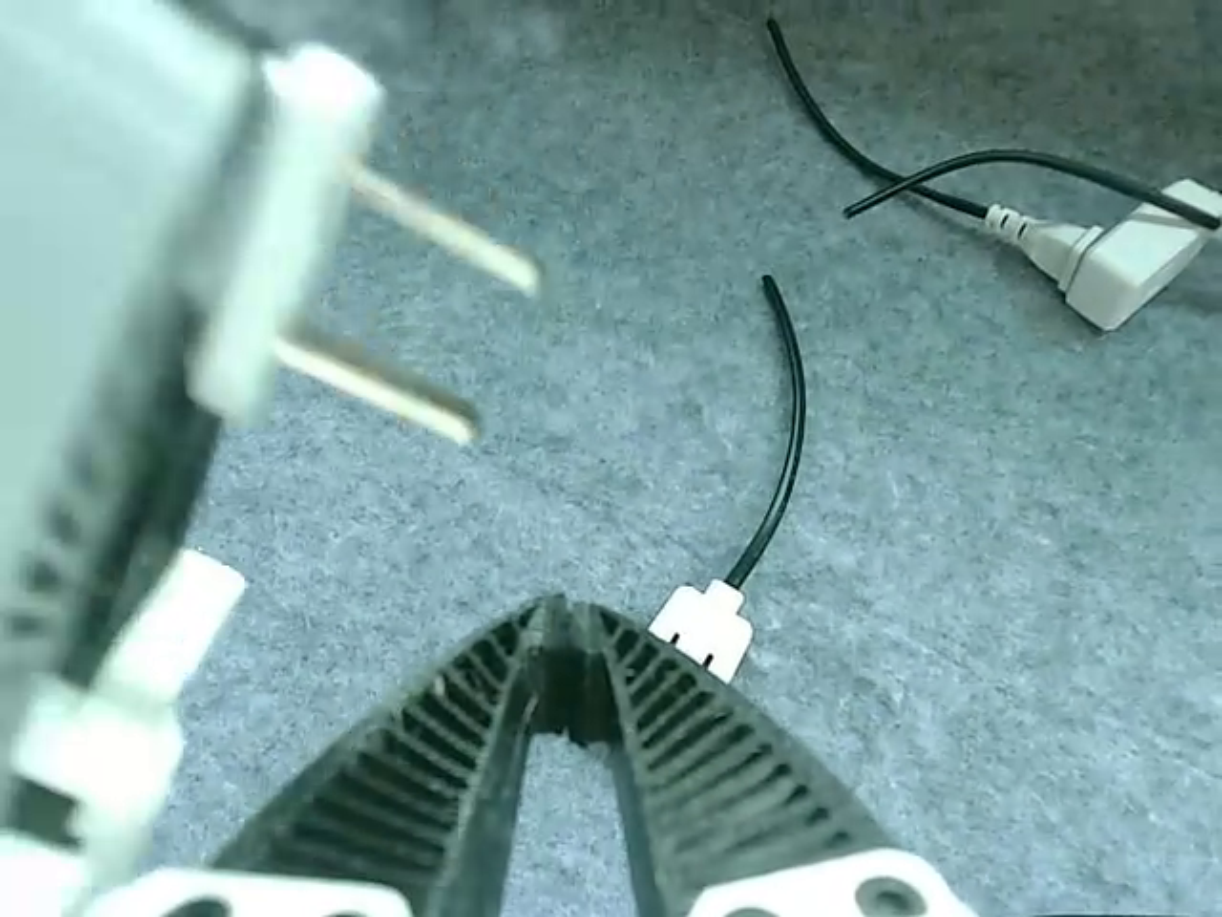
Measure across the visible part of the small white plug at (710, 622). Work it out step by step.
Physical size ≈ 2.8 cm
Endpoints: (671, 596), (747, 647)
Size in the image = √((747 - 671)² + (647 - 596)²) = 92 px
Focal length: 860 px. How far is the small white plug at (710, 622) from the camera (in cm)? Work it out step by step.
Distance from the camera = focal length × physical size / size in the image = 860 × 2.8 / 92 = 26.2 cm
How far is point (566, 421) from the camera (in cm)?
30.9
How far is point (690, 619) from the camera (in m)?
0.263
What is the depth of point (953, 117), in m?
0.335
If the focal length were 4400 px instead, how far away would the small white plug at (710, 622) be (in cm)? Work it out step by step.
Distance from the camera = focal length × physical size / size in the image = 4400 × 2.8 / 92 = 133.9 cm
